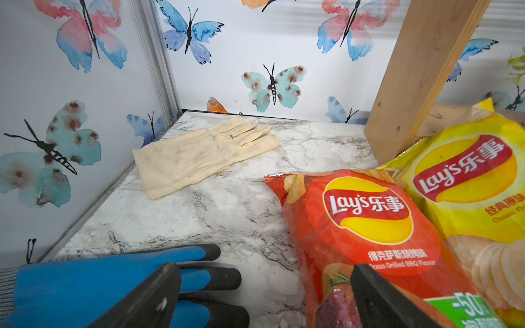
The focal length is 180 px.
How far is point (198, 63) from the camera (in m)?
0.430
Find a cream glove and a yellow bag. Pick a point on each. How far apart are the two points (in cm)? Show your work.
Cream glove: at (177, 161), depth: about 31.0 cm
Yellow bag: at (460, 172), depth: about 18.7 cm
Difference in the image plane: about 34.6 cm
Depth difference = 31.0 - 18.7 = 12.3 cm
Distance = sqrt(difference in the image plane^2 + depth difference^2) = sqrt(34.6^2 + 12.3^2) = 36.7 cm
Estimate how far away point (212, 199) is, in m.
0.259
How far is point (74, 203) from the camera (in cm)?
29.0
